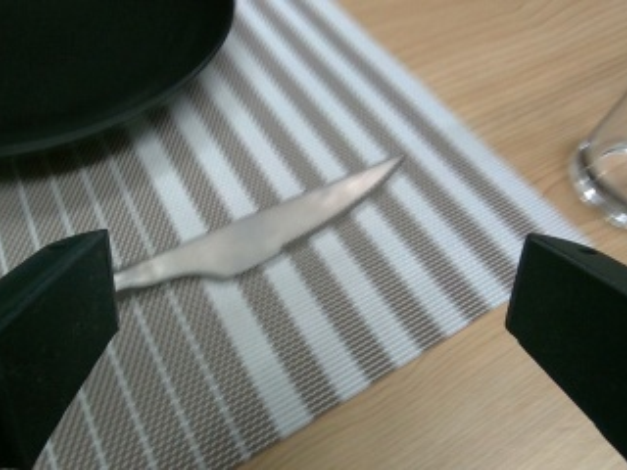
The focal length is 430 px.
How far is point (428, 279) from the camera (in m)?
0.16
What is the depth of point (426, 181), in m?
0.19
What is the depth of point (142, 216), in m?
0.17
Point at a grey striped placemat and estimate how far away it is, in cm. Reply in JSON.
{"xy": [328, 324], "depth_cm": 15.2}
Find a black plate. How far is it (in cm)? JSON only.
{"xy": [4, 67], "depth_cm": 20.8}
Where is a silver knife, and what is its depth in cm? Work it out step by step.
Location: (249, 239)
Edge pixels: (137, 289), (375, 189)
Size in pixels = √((375 - 137)² + (289 - 189)²) = 258 px
True size ≈ 10.5 cm
Distance from the camera = focal length · true size / size in pixels = 430 · 10.5 / 258 = 17.5 cm
